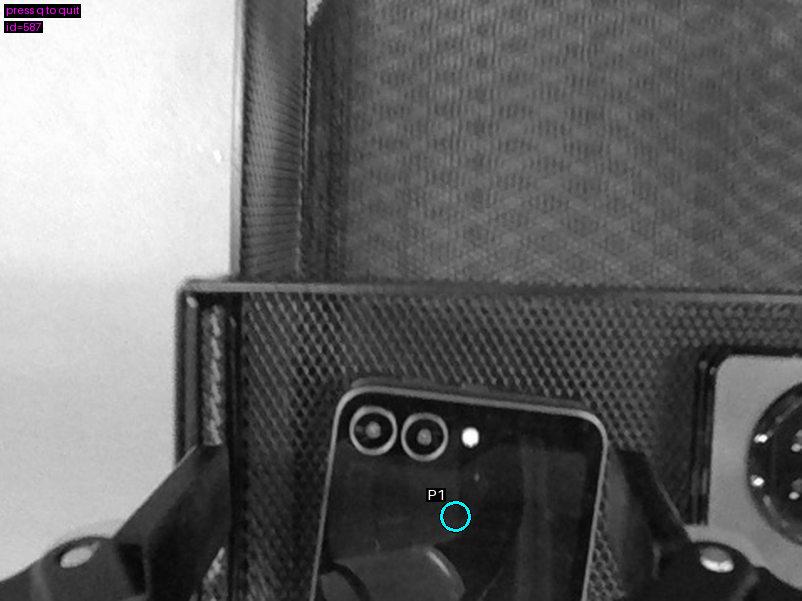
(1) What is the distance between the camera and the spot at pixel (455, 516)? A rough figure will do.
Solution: About 7 inches
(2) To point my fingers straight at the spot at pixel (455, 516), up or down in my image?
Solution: Down
